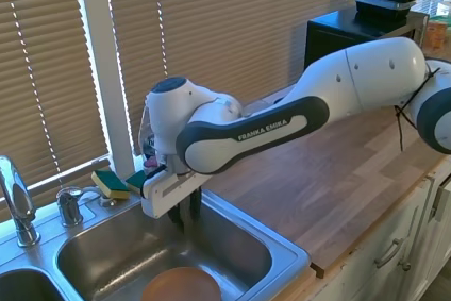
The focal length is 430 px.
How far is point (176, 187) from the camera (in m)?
0.86
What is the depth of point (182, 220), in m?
0.93
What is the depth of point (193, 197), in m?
0.94
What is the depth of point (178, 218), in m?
0.91
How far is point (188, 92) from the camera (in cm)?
77.2
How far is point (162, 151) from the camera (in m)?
0.82
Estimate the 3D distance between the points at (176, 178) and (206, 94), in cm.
18.7
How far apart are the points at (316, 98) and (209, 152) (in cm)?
19.2
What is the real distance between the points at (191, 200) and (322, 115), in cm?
39.7
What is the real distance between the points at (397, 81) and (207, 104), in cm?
32.1
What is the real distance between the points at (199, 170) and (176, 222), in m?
0.26
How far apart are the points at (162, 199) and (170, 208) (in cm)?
7.1
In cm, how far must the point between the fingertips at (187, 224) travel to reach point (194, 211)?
3.7
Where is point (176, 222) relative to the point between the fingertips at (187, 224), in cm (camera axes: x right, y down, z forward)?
-2.3, -1.1, -3.3
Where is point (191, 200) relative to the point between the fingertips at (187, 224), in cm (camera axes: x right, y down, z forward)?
1.1, -5.9, -2.2
